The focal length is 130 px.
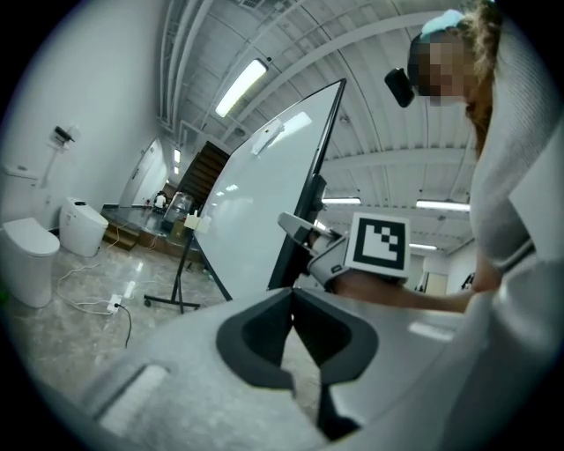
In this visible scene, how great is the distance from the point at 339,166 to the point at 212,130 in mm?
2747

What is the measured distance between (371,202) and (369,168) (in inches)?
47.86

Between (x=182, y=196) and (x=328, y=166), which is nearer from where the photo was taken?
(x=328, y=166)

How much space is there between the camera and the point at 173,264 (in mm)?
1746

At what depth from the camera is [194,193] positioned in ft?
11.31

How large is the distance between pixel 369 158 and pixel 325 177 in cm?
113.3

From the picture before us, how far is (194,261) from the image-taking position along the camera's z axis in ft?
7.35

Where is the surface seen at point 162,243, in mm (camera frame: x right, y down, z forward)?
(-2218, 357, 1891)

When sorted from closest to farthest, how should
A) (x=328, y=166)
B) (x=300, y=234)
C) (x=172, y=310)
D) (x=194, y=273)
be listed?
(x=300, y=234) < (x=172, y=310) < (x=194, y=273) < (x=328, y=166)

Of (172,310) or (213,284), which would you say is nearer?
(172,310)

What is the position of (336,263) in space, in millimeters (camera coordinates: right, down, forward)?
(55, 43, 134)

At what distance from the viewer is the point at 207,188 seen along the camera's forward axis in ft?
11.96

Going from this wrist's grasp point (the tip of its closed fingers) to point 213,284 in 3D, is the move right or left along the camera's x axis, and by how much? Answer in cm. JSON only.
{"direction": "left", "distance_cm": 111.8}

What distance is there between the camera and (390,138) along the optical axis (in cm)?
130.8

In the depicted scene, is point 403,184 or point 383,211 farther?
point 383,211

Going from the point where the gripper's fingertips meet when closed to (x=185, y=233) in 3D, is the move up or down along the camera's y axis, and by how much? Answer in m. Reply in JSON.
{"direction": "down", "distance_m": 0.172}

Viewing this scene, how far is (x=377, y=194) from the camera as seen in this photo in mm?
2552

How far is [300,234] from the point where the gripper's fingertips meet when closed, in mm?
77

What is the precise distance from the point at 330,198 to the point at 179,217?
3.71 metres

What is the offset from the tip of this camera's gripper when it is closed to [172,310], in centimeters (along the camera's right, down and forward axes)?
(-105.1, 75.0, 76.6)

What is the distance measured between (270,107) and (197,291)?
8.906 feet

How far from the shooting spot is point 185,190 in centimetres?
333.4

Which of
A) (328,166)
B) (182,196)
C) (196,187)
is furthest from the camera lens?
(196,187)

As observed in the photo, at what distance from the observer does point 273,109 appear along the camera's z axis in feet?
5.15

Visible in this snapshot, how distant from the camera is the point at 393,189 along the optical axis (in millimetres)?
2184

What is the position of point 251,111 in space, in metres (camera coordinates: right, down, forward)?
(-0.527, -1.775, 1.688)

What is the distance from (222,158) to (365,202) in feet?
12.77
